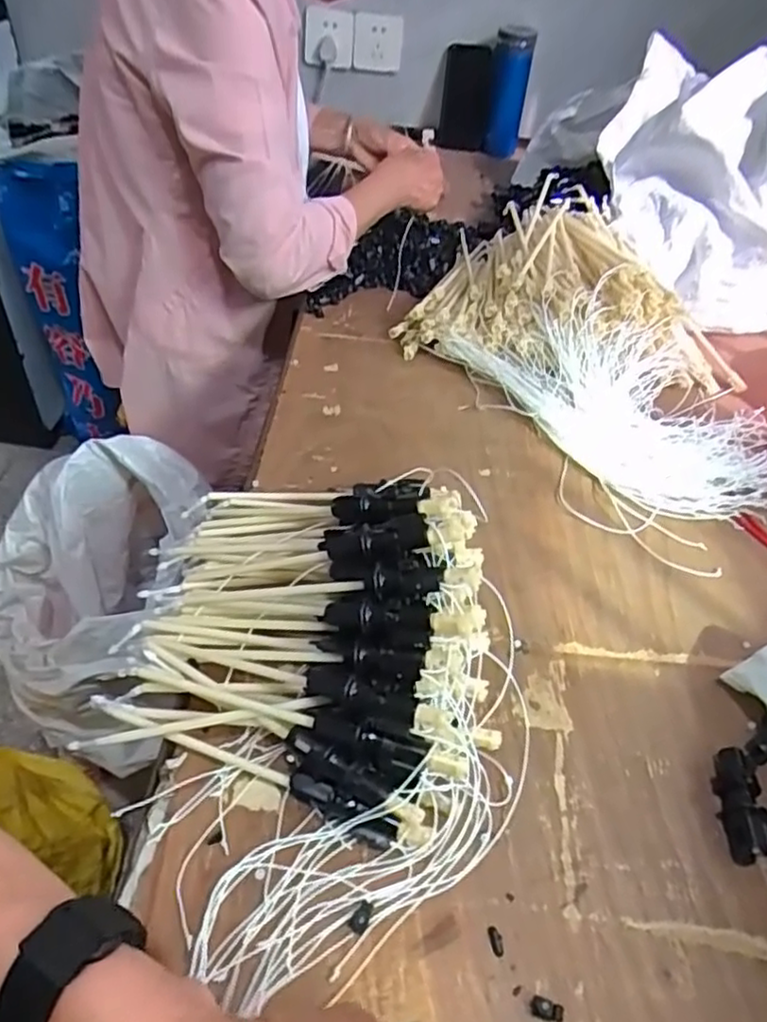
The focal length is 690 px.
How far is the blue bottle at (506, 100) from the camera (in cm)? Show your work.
Edge pixels: (518, 25), (493, 157)
True span ≈ 24.3 cm
Span in pixels = sqrt((518 - 493)^2 + (157 - 25)^2) = 134 px
Depth = focal length * true span / span in pixels = 690 * 24.3 / 134 = 125.1 cm
